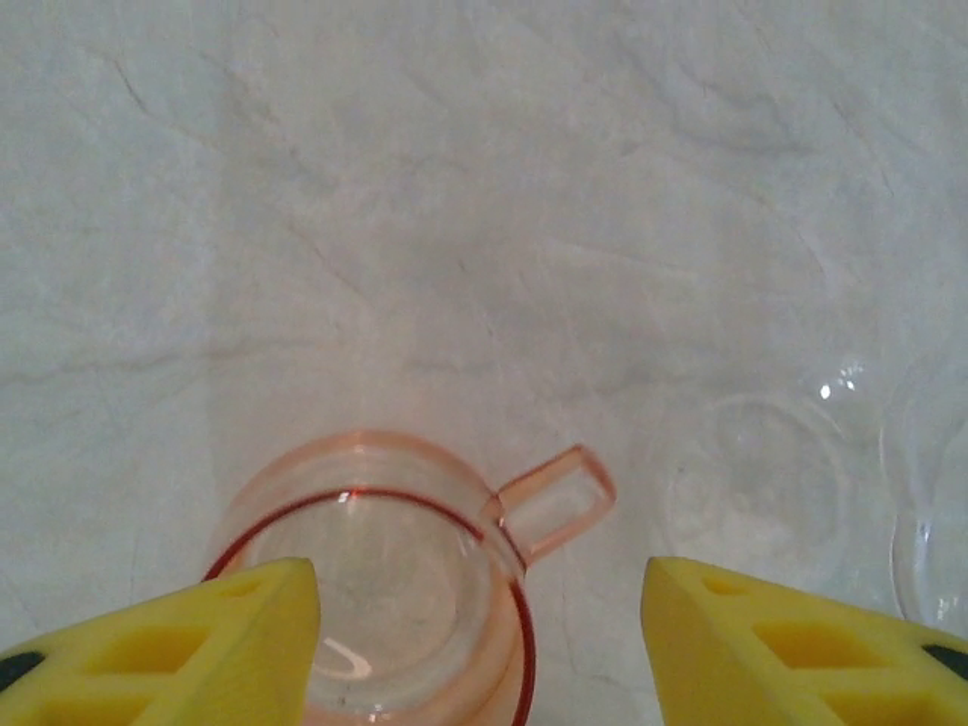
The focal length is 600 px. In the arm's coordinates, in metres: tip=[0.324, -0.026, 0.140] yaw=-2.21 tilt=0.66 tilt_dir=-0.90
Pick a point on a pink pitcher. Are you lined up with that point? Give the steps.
Pink pitcher: pixel (378, 567)
Going straight down, the gripper lands at: (411, 526)
Gap right in the image ~ -0.011 m
Gap up in the image ~ -0.013 m
Image right, in the arm's axes = (cos(yaw), sin(yaw)) = (cos(-2.21), sin(-2.21)) = (-0.597, -0.803)
Image up, in the arm's axes = (-sin(yaw), cos(yaw)) = (0.803, -0.597)
Move = gap right * image right + gap up * image up = -0.011 * (-0.597, -0.803) + (-0.013) * (0.803, -0.597) = (-0.004, 0.017) m
New position = tip + move = (0.324, -0.026) + (-0.004, 0.017) = (0.320, -0.009) m
Length of the move = sqrt((-0.004)**2 + 0.017**2) = 0.017 m
Lined up (within 0.02 m)? 0.017 < 0.02, so yes
